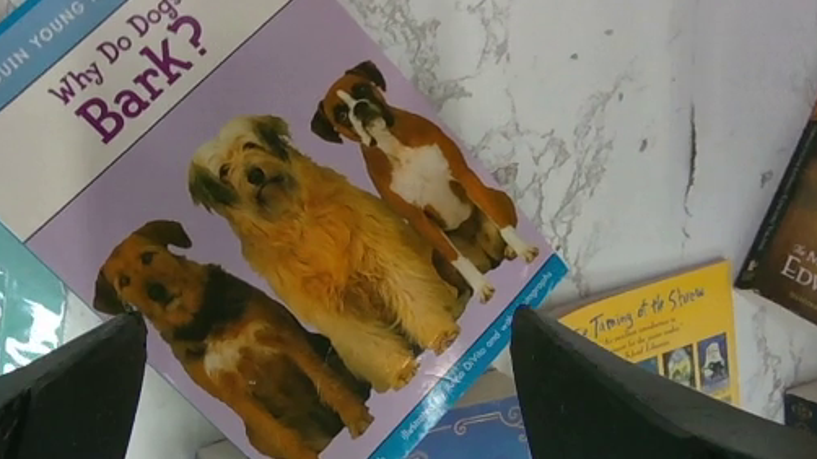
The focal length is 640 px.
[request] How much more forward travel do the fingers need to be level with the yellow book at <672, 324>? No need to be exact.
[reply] 10 cm.
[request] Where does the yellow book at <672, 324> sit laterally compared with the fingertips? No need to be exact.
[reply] Right 18 cm.
